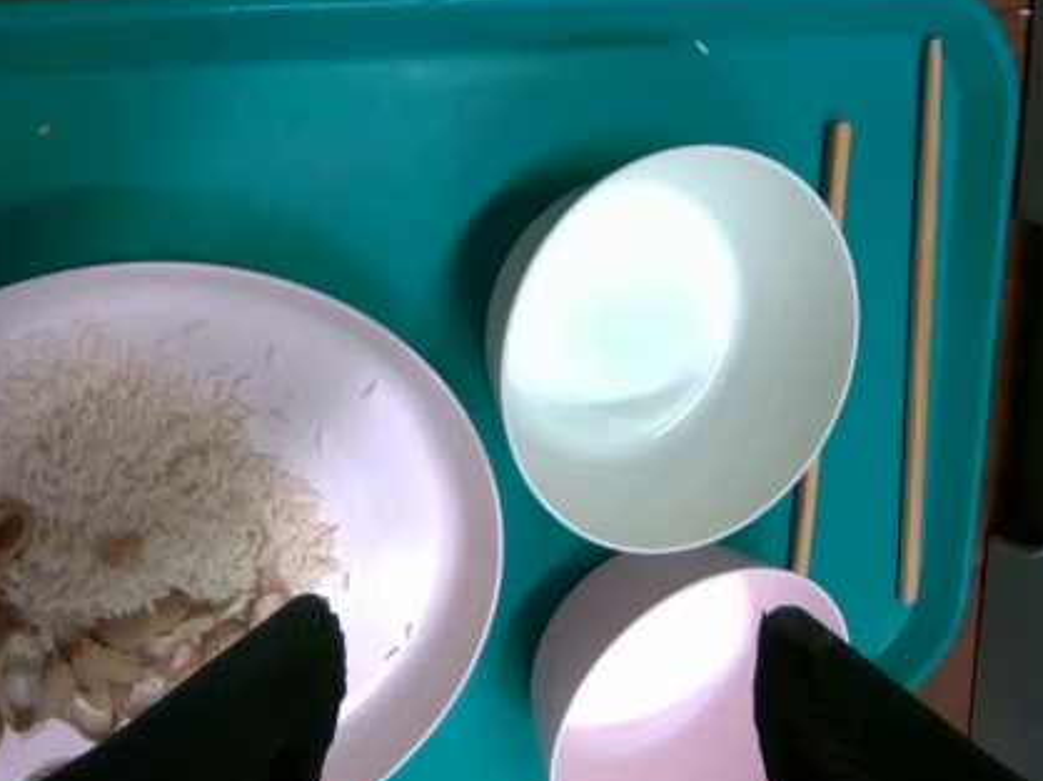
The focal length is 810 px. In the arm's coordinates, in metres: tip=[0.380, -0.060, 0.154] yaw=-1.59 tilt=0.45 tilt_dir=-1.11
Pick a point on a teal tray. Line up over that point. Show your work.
Teal tray: at (325, 138)
Spot straight below the gripper: (339, 343)
Offset right in the picture ~ 0.000 m
Offset up in the picture ~ 0.056 m
Picture right, in the arm's axes = (cos(yaw), sin(yaw)) = (cos(-1.59), sin(-1.59)) = (-0.019, -1.000)
Picture up, in the arm's axes = (-sin(yaw), cos(yaw)) = (1.000, -0.019)
Move = offset right * picture right + offset up * picture up = 0.000 * (-0.019, -1.000) + 0.056 * (1.000, -0.019) = (0.056, -0.001) m
New position = tip + move = (0.380, -0.060) + (0.056, -0.001) = (0.436, -0.061) m
Distance to move = sqrt(0.056**2 + (-0.001)**2) = 0.056 m
Already lined up (within 0.02 m)? 0.056 >= 0.02, so no
